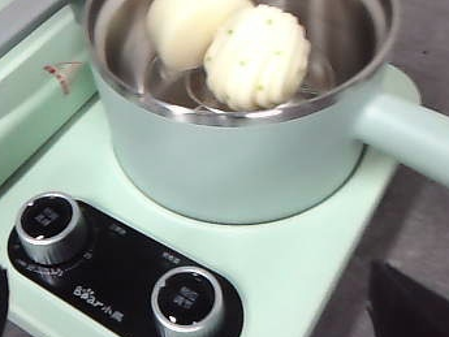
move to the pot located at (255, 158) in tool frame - right 1.3 inches, down 1.3 inches, forward 5.8 inches
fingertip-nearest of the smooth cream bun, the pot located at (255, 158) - the pot
